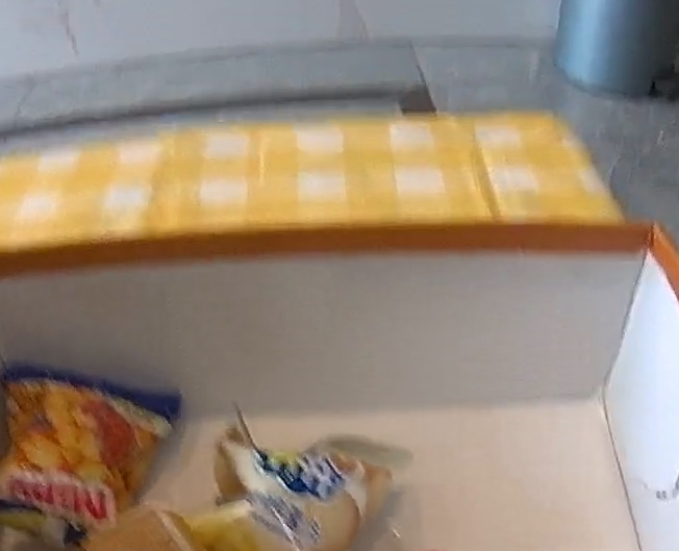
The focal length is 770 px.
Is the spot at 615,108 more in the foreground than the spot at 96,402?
No.
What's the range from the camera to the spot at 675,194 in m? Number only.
1.170
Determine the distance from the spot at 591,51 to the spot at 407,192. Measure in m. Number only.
1.048
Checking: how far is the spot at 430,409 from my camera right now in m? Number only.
0.360
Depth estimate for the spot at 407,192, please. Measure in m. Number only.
0.493
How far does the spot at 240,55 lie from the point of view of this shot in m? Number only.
1.526
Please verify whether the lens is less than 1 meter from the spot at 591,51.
No.
